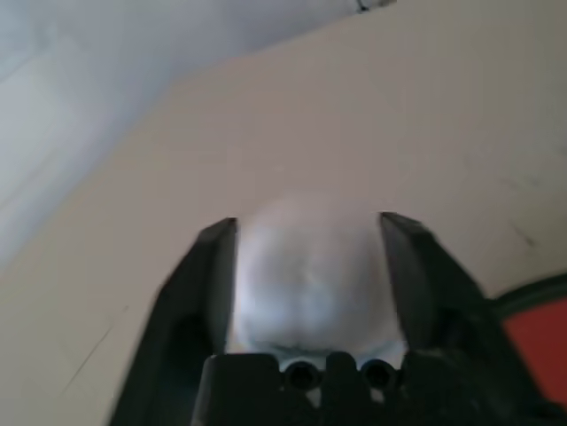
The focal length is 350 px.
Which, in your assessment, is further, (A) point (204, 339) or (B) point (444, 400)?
(A) point (204, 339)

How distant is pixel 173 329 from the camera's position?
0.256 feet

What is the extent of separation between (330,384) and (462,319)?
1.51 inches

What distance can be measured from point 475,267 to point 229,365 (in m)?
0.216

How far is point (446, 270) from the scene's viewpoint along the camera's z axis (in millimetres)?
92

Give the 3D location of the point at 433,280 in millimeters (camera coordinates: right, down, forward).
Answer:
(38, 17, 90)

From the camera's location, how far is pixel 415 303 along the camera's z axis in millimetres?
97

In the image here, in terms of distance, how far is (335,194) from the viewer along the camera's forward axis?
348 millimetres

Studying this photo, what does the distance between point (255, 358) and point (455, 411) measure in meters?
0.035

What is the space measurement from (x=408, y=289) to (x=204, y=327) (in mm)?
59

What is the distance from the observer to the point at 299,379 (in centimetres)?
6.5

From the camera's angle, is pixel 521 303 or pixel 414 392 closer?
pixel 414 392

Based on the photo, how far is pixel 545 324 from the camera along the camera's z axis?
17.9 centimetres

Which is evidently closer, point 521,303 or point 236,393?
point 236,393

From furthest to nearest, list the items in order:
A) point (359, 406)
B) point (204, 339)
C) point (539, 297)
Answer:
point (539, 297) > point (204, 339) > point (359, 406)

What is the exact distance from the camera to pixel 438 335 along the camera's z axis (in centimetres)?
8.5

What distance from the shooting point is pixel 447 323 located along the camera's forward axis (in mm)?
83

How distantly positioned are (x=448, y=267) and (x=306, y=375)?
0.167ft

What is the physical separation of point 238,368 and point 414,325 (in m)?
0.054

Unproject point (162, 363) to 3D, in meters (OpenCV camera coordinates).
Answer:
(-0.025, 0.031, 0.072)

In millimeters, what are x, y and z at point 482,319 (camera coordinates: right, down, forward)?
(44, 23, 78)

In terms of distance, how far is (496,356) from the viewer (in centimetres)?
7.0

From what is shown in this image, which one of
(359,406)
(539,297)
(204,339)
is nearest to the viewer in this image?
(359,406)
